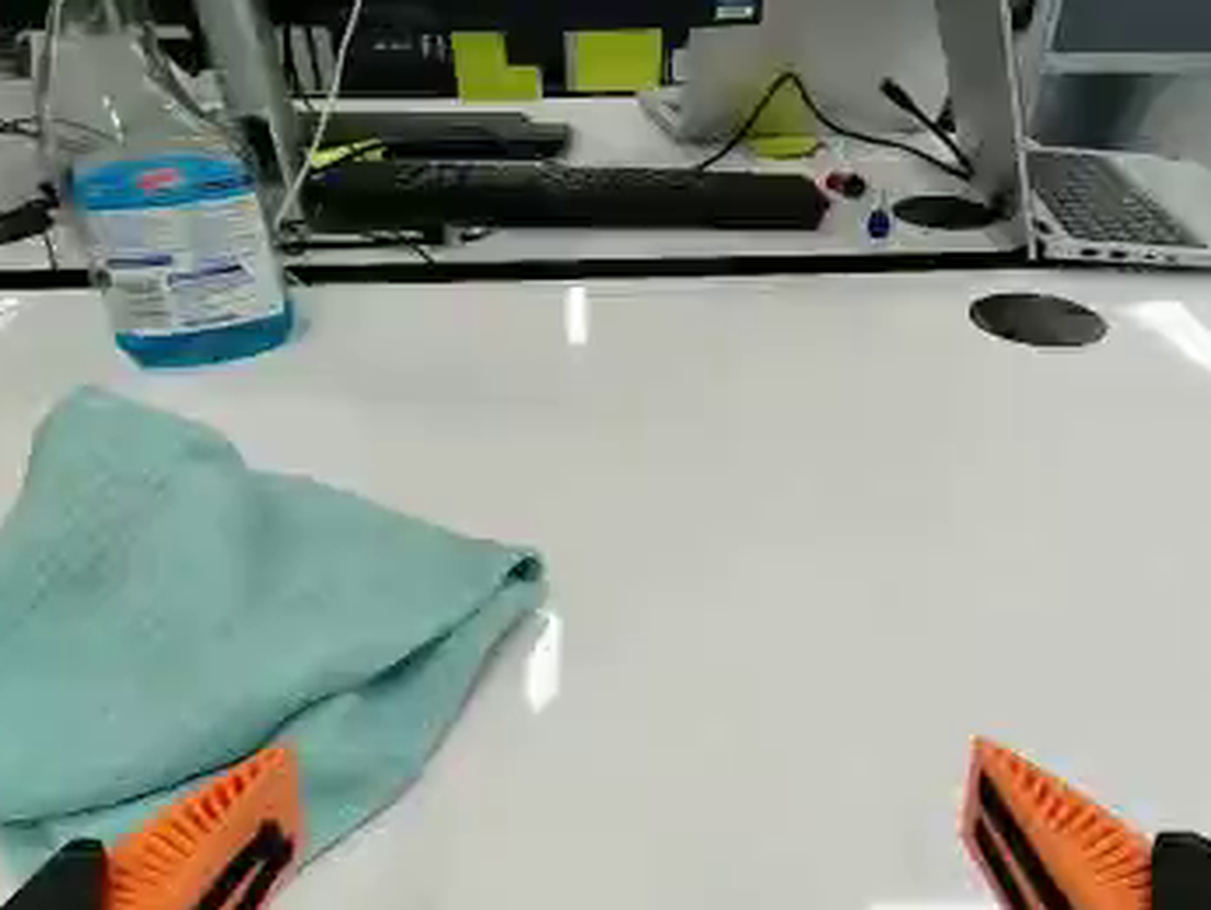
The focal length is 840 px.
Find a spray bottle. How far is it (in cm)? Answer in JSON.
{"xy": [162, 148], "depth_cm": 44.5}
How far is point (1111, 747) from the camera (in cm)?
28.8
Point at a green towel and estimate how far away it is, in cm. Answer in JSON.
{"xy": [190, 624], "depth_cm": 30.0}
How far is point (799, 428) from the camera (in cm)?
46.7
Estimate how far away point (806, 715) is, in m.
0.297
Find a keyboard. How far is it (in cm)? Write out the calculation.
Position in the image: (558, 197)
Opposite edges: (302, 194), (824, 194)
Size in the image = 824 - 302 = 522 px
Physical size: about 43.9 cm
Distance = focal length * physical size / size in the image = 840 * 43.9 / 522 = 70.6 cm
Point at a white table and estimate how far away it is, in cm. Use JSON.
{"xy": [943, 554], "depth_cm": 37.3}
